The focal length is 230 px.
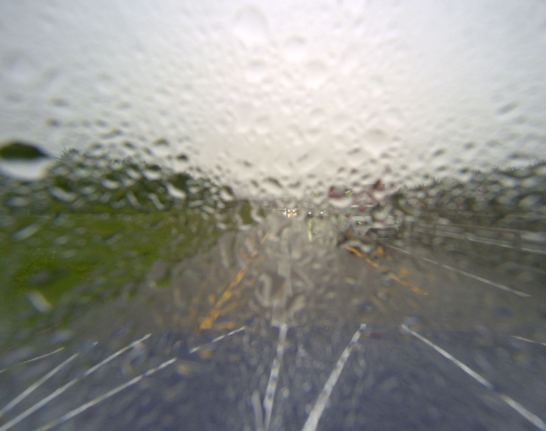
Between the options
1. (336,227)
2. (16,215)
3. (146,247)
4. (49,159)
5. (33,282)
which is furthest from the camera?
(49,159)

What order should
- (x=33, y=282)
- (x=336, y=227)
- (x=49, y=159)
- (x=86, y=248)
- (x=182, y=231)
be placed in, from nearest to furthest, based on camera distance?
(x=33, y=282) < (x=86, y=248) < (x=336, y=227) < (x=182, y=231) < (x=49, y=159)

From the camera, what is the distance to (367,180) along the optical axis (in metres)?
24.8

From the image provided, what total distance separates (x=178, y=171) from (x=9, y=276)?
2441 inches

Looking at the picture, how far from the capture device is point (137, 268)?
7.40 m

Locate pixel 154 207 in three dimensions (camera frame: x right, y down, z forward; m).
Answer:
(-26.60, -1.95, 53.77)

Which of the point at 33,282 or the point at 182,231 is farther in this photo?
the point at 182,231

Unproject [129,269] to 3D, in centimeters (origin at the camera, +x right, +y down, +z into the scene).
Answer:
(-440, 167, 743)

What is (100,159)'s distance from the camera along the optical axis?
4767 centimetres

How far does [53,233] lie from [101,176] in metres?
37.7

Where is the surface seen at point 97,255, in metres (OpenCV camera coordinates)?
(-6.53, 1.49, 9.05)

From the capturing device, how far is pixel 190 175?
2941 inches

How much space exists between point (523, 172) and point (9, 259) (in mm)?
60077

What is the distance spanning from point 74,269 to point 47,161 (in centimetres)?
6306

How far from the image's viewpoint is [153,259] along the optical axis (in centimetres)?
777

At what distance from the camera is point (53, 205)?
43.4 metres

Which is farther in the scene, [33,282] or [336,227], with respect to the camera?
[336,227]

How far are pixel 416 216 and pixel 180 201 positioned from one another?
53264mm

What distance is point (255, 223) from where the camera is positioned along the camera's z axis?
24680mm

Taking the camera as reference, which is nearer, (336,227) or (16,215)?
(336,227)

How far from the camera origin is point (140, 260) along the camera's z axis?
8.86 meters

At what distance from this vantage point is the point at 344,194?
115 ft

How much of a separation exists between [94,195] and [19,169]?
24294mm
